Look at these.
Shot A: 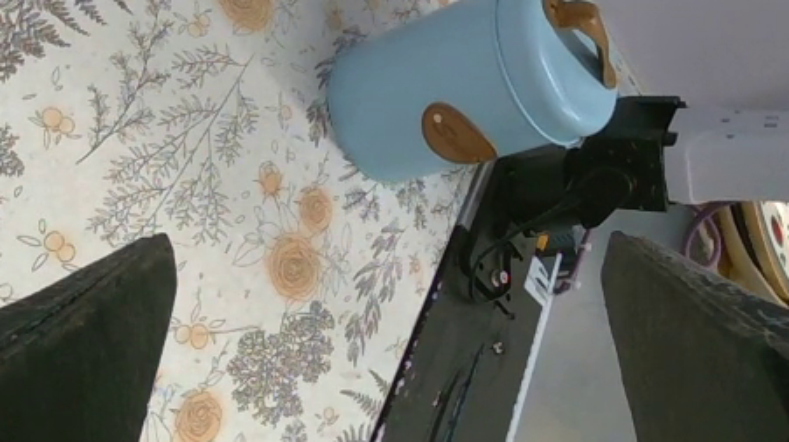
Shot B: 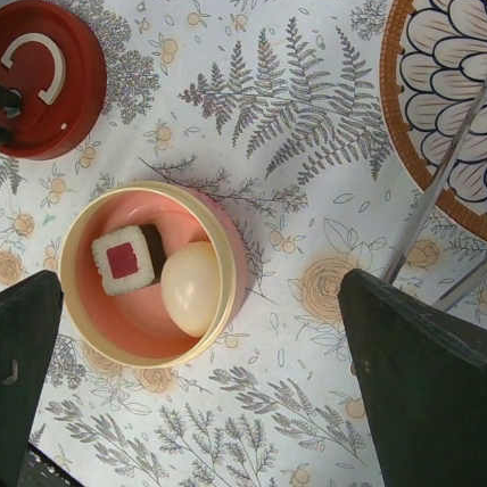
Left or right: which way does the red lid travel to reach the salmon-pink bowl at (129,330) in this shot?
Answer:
Right.
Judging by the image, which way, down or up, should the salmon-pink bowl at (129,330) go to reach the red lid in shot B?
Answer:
Up.
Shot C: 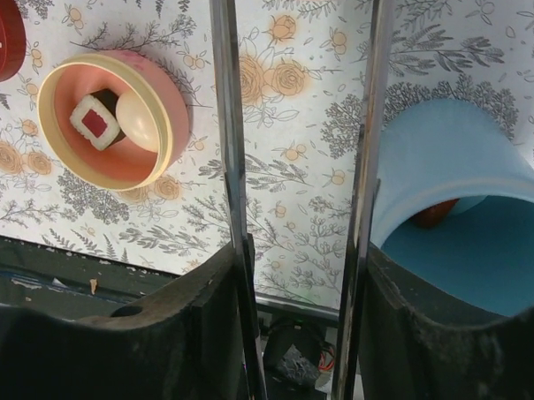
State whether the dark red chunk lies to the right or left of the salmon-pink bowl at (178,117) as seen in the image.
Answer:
Left.
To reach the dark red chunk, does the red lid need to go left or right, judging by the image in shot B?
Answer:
Right.
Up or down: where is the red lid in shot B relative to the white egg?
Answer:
Up.
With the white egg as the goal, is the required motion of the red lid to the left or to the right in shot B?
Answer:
Right.
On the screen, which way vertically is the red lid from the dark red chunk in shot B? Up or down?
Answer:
Up.
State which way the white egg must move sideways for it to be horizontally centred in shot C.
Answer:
Right.
